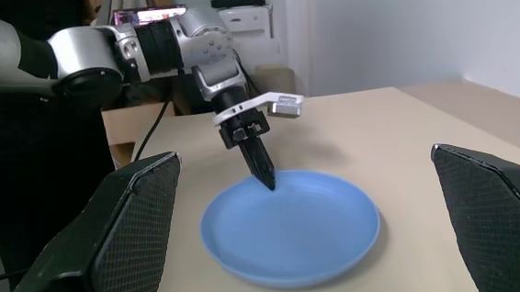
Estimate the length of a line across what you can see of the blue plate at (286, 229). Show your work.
Real size ≈ 17.7 cm
Edges: (200, 229), (378, 229)
Apparent size = 378 - 200 = 178 px
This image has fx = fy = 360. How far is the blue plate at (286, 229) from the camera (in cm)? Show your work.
Depth = focal length * real size / apparent size = 360 * 17.7 / 178 = 35.8 cm
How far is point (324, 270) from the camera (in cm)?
32.0
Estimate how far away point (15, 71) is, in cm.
32.1
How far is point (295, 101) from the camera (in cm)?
46.7
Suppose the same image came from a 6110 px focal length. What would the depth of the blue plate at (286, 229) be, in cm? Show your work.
Depth = focal length * real size / apparent size = 6110 * 17.7 / 178 = 607.6 cm
